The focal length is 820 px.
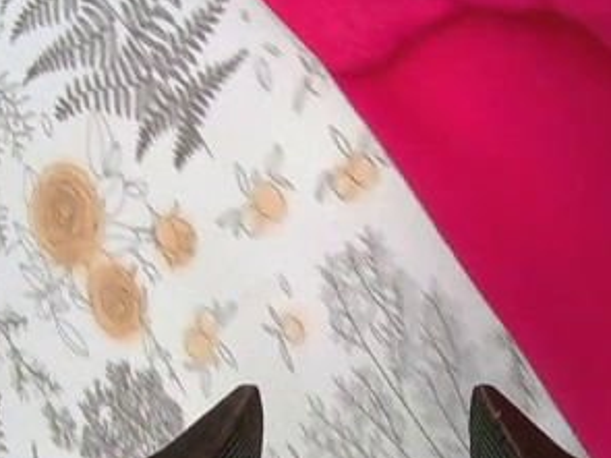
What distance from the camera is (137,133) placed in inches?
11.94

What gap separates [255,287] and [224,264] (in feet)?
0.05

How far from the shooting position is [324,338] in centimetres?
26.4

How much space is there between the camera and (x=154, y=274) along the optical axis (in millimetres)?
303

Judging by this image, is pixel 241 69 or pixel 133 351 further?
pixel 133 351

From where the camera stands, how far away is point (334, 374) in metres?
0.26

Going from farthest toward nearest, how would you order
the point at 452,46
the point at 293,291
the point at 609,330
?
the point at 293,291 > the point at 452,46 > the point at 609,330

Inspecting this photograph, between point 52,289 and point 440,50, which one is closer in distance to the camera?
point 440,50

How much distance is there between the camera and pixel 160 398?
0.31 m

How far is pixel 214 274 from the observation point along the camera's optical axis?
28.8cm

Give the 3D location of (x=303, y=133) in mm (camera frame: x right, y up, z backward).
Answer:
(0, 30, -264)

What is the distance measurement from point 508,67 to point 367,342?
9.3 centimetres

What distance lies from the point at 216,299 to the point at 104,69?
96 millimetres

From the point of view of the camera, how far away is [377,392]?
254 millimetres

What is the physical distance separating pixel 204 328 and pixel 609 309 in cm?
14.4

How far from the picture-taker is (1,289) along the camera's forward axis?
0.35 meters

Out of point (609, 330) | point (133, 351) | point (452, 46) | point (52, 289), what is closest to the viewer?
point (609, 330)

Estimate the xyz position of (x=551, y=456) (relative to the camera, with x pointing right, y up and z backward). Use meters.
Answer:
(0.033, -0.030, -0.103)

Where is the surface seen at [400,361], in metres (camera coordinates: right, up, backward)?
(0.030, -0.041, -0.248)

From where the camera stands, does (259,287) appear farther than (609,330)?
Yes

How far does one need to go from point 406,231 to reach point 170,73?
0.346ft

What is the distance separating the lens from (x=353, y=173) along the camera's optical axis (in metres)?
0.25

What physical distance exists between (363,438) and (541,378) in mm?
65
